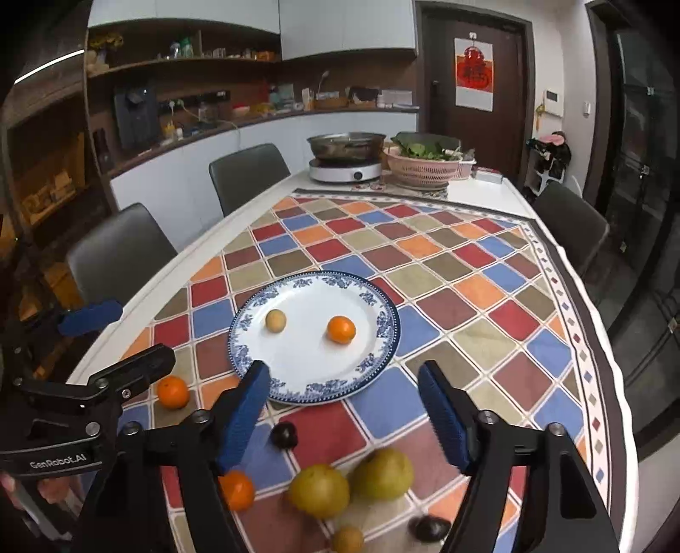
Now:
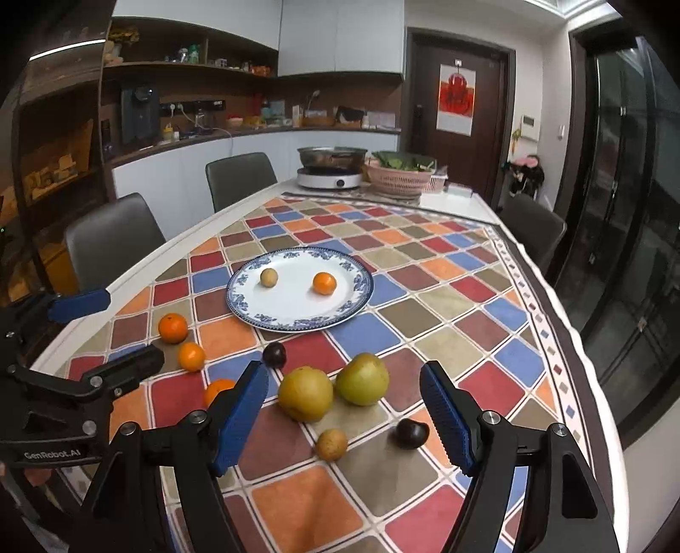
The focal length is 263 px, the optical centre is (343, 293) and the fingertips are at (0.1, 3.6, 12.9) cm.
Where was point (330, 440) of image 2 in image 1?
[345, 543]
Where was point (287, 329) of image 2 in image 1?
[297, 399]
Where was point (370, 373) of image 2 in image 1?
[392, 474]
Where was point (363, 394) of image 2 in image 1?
[383, 493]
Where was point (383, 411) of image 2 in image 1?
[405, 501]
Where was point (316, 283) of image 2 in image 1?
[332, 329]
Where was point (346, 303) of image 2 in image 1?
[367, 359]
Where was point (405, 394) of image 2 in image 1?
[432, 478]
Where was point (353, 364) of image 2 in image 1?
[373, 461]
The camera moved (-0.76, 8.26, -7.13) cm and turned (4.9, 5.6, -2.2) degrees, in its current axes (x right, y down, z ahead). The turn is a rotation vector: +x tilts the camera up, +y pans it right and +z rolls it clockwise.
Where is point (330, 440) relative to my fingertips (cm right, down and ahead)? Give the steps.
In image 1: (345, 543)
Lens distortion: too large to triangulate
Depth ~ 18.6 cm
Right of the camera ~ -1.1 cm
Down from the camera ~ 11.7 cm
From the fingertips = (right, down, depth) - fingertips = (-1.1, 11.7, 18.6) - (0.1, 3.6, 12.9) = (-1.2, 8.1, 5.7) cm
Would closing now pinch that exact spot? no
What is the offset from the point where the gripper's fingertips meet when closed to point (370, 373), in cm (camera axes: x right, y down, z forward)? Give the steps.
In image 1: (392, 474)
Lens distortion: too large to triangulate
Depth ~ 21.7 cm
Right of the camera ~ 2.3 cm
Down from the camera ~ 6.9 cm
From the fingertips = (right, down, depth) - fingertips = (2.3, 6.9, 21.7) - (0.1, 3.6, 12.9) = (2.2, 3.3, 8.8) cm
Would closing now pinch that exact spot? no
